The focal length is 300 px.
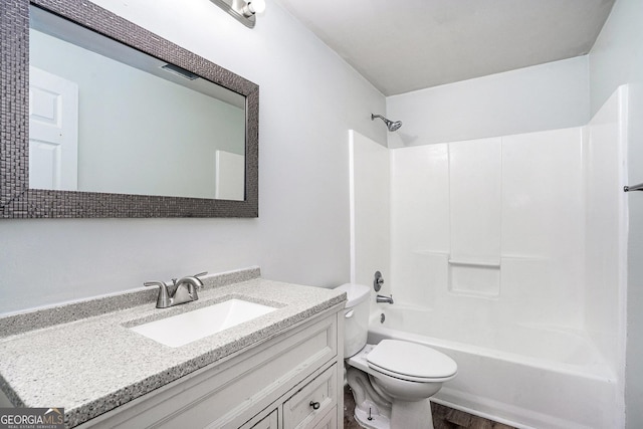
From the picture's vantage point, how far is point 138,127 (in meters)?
1.06

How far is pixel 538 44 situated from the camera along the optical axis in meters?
2.11

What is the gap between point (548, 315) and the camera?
2.31 m

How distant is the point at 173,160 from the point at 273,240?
644 mm

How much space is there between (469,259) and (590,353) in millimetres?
946

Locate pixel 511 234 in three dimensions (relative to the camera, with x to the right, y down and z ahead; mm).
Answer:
(1542, 163, 2461)

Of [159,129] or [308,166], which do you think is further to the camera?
[308,166]

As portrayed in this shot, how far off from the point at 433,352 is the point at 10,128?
201cm

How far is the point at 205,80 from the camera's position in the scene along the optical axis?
1.28 m

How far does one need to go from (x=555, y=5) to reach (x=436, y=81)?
1.05 meters

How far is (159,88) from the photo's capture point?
3.70 feet

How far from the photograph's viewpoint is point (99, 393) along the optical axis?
1.69 ft

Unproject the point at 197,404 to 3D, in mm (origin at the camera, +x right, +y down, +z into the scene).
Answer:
(-280, 428, 685)

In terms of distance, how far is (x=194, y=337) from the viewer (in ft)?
3.42

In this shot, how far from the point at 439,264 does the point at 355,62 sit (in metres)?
1.84

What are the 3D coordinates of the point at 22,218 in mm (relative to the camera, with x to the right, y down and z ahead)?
(-780, 10, 793)

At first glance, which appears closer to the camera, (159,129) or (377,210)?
(159,129)

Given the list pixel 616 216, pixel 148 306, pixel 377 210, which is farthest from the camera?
pixel 377 210

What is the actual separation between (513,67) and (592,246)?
149cm

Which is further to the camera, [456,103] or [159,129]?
[456,103]

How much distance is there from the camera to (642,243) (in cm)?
142

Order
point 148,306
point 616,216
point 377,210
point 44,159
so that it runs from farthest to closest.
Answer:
point 377,210 → point 616,216 → point 148,306 → point 44,159

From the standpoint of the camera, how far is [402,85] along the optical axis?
2.77m
